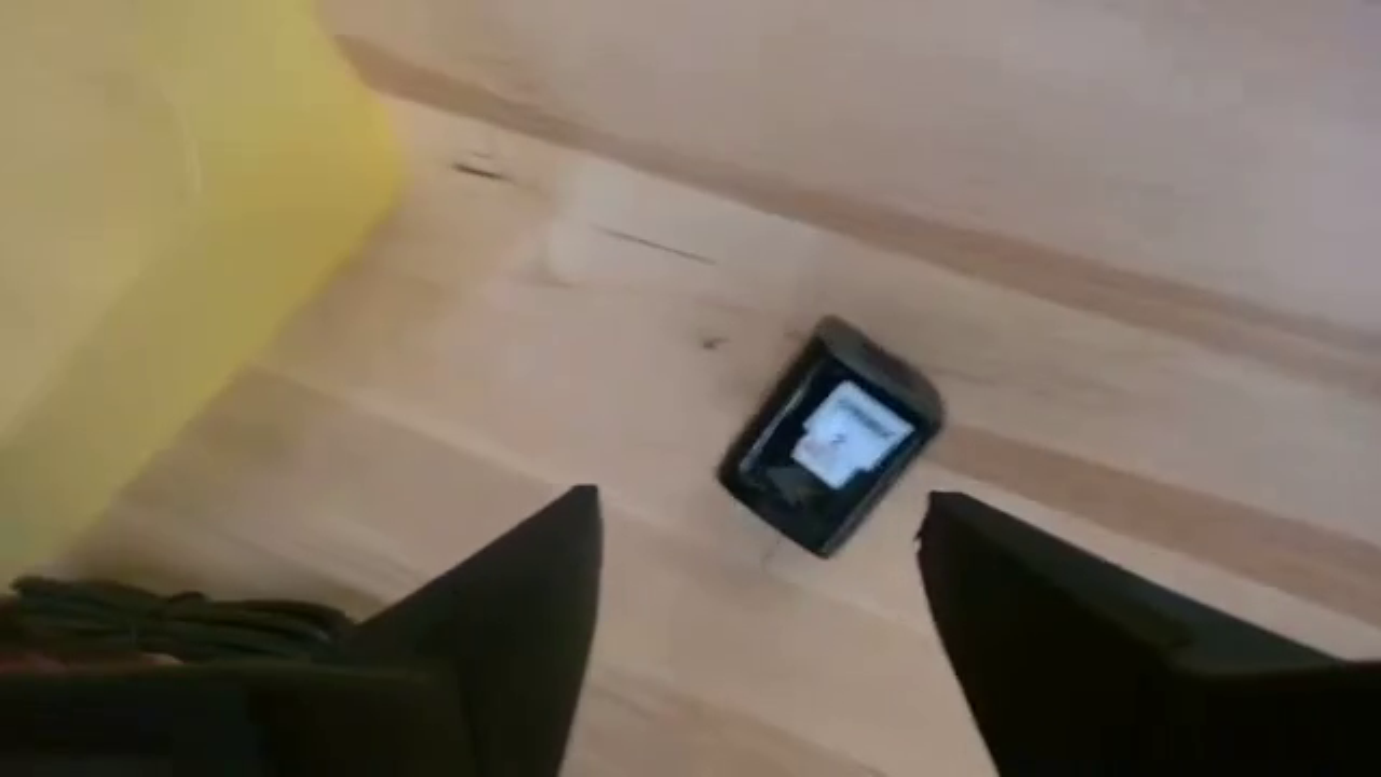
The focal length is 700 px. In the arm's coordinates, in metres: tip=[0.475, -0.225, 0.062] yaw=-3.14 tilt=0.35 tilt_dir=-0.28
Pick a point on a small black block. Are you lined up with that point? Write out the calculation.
Small black block: pixel (831, 439)
Spot straight below the gripper: (828, 417)
Offset right in the picture: about 0.001 m
Offset up in the picture: about -0.005 m
Picture right, in the arm's axes = (cos(yaw), sin(yaw)) = (cos(-3.14), sin(-3.14)) = (-1.000, -0.002)
Picture up, in the arm's axes = (-sin(yaw), cos(yaw)) = (0.002, -1.000)
Move = offset right * picture right + offset up * picture up = 0.001 * (-1.000, -0.002) + (-0.005) * (0.002, -1.000) = (-0.001, 0.005) m
Goal = tip + move = (0.475, -0.225) + (-0.001, 0.005) = (0.474, -0.220) m
Length of the move = sqrt((-0.001)^2 + 0.005^2) = 0.005 m
Lined up (within 0.02 m)? 0.005 < 0.02, so yes
